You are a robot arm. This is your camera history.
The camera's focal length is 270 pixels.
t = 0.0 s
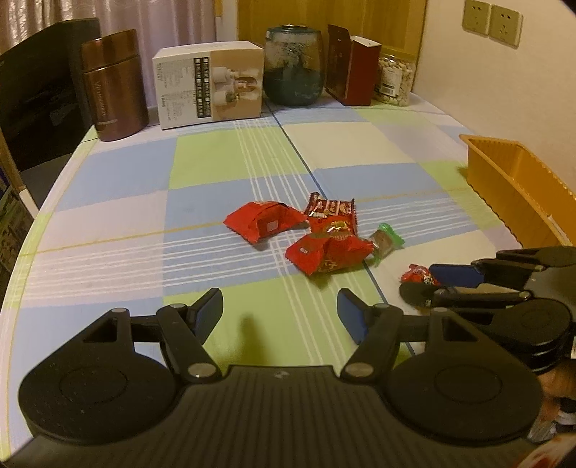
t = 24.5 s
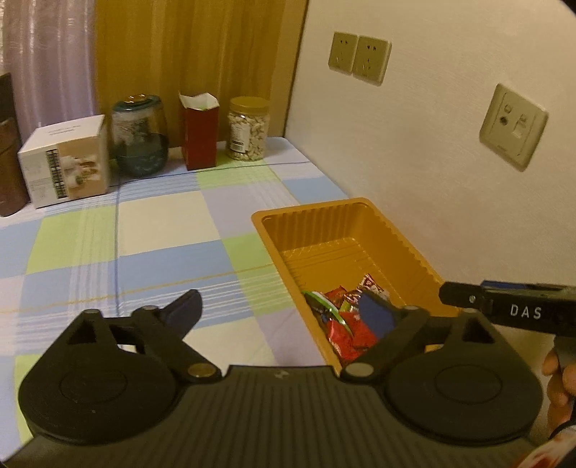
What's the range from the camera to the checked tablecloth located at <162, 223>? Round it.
44 cm.
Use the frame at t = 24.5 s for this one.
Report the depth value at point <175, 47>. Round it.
48 cm.
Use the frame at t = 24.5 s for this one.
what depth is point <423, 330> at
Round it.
8 cm.
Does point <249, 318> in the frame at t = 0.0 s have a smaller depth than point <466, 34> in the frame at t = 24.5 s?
Yes.
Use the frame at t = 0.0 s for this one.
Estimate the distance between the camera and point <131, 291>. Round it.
20 cm.
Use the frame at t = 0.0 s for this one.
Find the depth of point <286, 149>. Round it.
38 cm.
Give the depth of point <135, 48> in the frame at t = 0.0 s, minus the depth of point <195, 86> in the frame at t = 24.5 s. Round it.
-22 cm.
